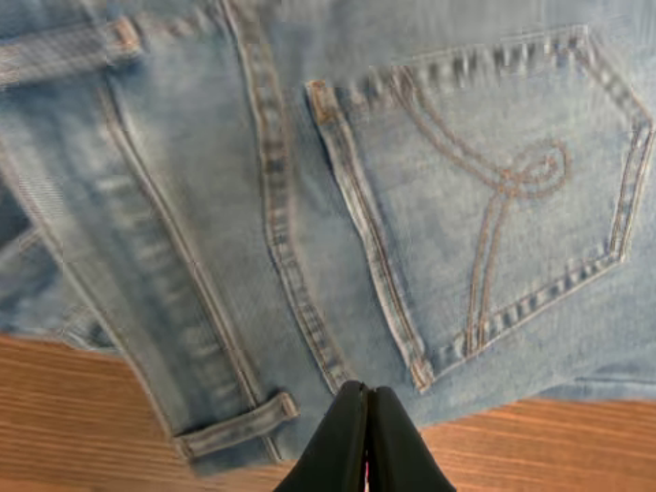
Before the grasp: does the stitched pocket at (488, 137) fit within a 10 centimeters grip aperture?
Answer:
no
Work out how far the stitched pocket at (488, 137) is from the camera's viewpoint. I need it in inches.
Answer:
roughly 8.5 inches
